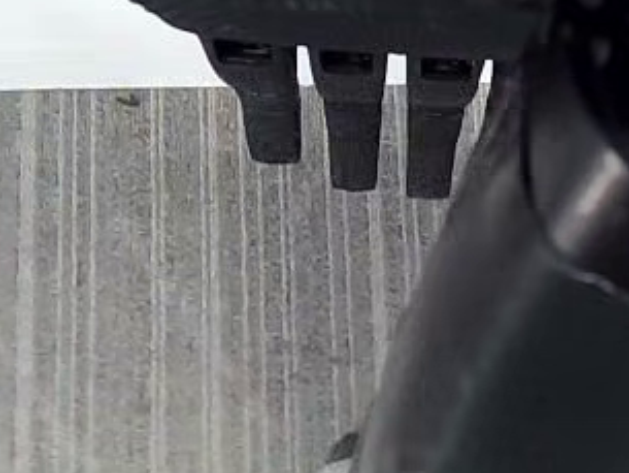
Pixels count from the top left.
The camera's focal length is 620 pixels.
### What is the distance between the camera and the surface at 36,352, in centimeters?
Depth: 66.9 centimeters.

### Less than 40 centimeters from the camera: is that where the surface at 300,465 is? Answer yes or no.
no

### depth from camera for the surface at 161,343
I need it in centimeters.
The surface at 161,343 sits about 65.8 centimeters away.

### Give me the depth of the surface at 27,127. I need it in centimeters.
Its depth is about 68.0 centimeters.

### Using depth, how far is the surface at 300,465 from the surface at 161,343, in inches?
approx 7.0 inches

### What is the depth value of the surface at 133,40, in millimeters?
Somewhere near 605 millimeters.

